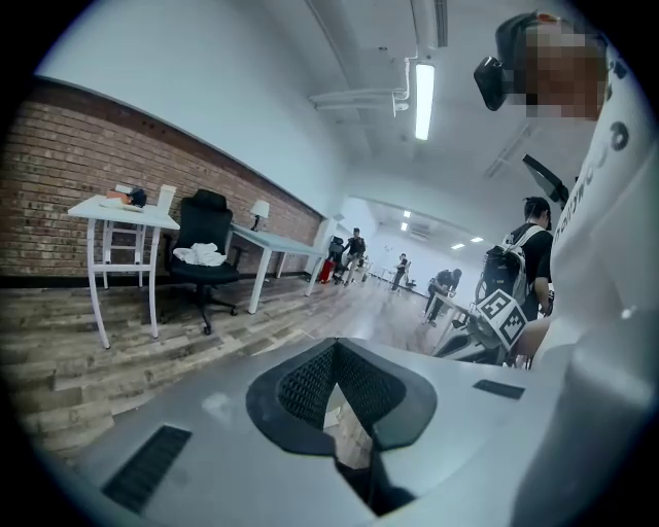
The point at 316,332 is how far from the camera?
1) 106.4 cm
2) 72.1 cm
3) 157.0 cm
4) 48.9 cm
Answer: 3)
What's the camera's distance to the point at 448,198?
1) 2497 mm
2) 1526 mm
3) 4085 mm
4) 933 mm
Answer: 1)
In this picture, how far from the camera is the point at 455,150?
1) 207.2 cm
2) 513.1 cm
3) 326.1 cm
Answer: 1)
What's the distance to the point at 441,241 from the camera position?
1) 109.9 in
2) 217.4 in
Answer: 2)
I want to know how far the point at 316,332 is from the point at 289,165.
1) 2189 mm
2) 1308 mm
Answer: 1)
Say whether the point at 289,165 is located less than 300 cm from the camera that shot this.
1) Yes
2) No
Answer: 1)
